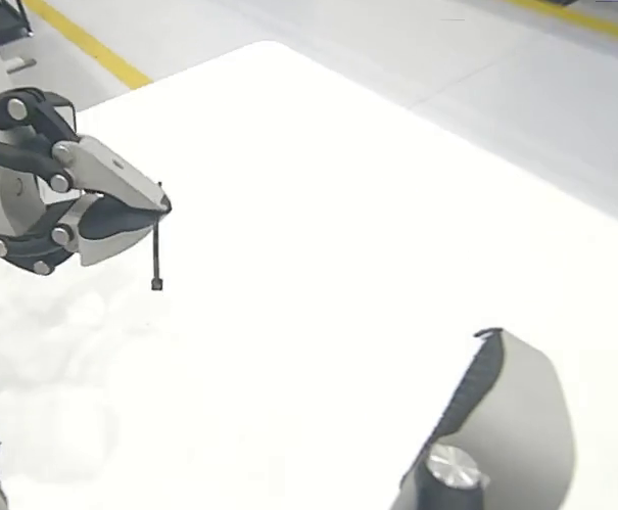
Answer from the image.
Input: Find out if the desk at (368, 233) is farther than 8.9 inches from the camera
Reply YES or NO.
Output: YES
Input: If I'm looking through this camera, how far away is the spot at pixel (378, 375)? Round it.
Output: I'd say 14 inches.
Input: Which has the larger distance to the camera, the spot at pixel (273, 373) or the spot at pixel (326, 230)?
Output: The spot at pixel (326, 230) is further away.
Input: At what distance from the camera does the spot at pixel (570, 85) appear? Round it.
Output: Approximately 75 inches.
